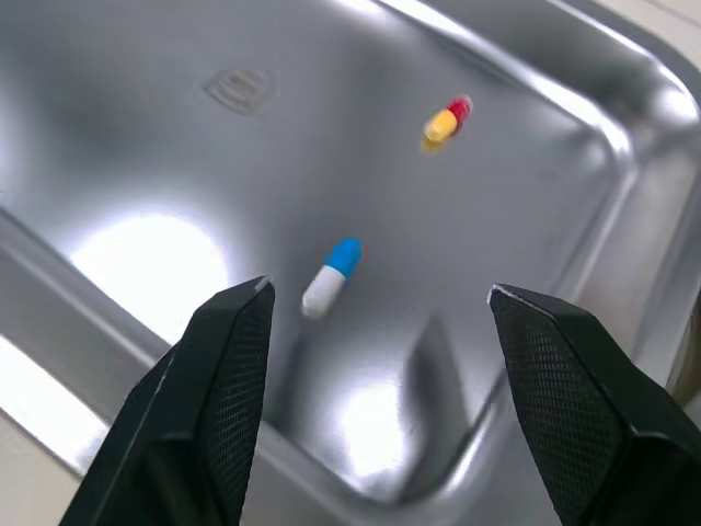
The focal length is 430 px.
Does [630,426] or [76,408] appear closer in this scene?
[630,426]

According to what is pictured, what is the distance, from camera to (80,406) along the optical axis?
92 mm

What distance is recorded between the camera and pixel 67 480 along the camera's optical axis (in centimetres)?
9.9

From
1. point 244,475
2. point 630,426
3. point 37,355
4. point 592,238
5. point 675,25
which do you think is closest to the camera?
point 630,426

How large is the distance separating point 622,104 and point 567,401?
0.482 ft

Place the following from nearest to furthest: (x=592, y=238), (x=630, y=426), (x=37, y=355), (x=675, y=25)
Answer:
(x=630, y=426)
(x=37, y=355)
(x=592, y=238)
(x=675, y=25)

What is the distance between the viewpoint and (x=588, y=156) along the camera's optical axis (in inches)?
6.64

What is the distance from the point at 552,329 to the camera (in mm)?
73

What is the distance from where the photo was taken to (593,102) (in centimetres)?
16.9

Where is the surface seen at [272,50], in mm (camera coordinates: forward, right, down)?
(168, -31, -86)

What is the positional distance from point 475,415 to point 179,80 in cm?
15.2

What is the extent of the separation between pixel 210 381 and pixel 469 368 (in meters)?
0.086

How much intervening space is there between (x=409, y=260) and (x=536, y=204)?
5.7 centimetres

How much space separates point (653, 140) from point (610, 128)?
0.053 feet

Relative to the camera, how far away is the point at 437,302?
0.133m

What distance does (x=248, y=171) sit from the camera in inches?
5.62

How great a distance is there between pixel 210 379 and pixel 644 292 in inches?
4.95

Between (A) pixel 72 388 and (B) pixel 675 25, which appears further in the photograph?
(B) pixel 675 25

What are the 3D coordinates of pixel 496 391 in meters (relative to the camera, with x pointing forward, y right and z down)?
(0.124, 0.043, 0.036)

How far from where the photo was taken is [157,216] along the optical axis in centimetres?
13.1

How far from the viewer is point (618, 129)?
0.166 metres

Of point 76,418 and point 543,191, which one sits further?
point 543,191

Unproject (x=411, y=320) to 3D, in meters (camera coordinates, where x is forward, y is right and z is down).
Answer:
(0.129, 0.019, 0.016)
